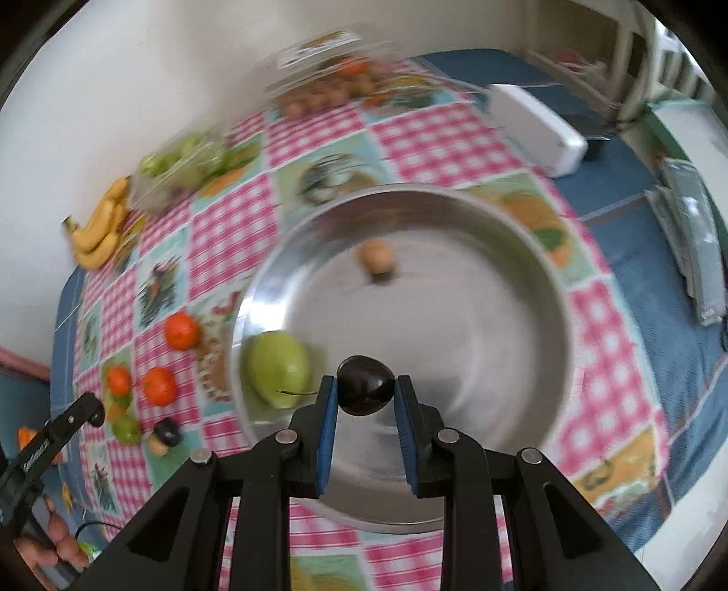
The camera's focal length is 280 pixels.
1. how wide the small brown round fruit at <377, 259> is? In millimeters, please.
24 millimeters
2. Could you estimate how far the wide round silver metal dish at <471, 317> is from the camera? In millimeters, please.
179 millimeters
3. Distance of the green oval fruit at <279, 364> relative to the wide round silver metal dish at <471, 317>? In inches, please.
5 inches
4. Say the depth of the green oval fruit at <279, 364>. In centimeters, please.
17 centimeters
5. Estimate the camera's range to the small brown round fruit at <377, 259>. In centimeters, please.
19 centimeters
